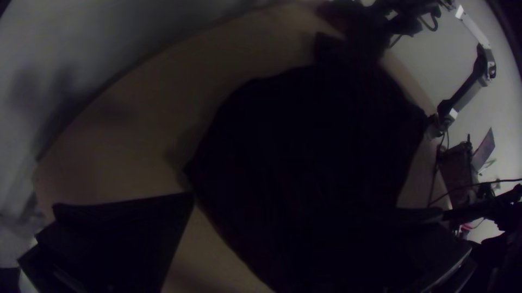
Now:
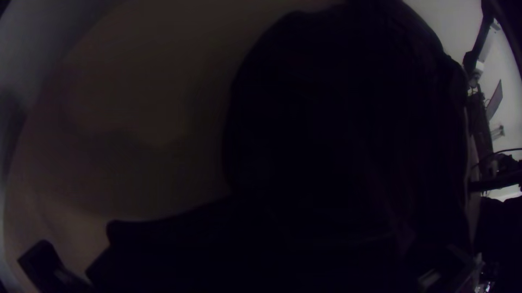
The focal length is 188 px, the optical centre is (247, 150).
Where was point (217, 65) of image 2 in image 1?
[215, 101]
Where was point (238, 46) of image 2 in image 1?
[226, 94]
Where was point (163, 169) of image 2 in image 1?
[183, 136]
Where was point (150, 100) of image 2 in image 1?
[185, 109]
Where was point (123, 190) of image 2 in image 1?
[164, 140]
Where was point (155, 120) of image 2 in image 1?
[185, 117]
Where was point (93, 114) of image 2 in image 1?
[157, 108]
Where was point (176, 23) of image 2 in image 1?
[202, 76]
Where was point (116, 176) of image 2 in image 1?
[162, 134]
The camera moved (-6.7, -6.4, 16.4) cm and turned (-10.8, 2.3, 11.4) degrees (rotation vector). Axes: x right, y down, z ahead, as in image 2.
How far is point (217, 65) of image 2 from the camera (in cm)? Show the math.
In image 1: (215, 101)
Lens distortion: too large to triangulate
Depth by eye ≈ 12.5 cm
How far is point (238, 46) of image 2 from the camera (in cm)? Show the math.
In image 1: (226, 94)
Lens distortion: too large to triangulate
Depth by eye ≈ 13.1 cm
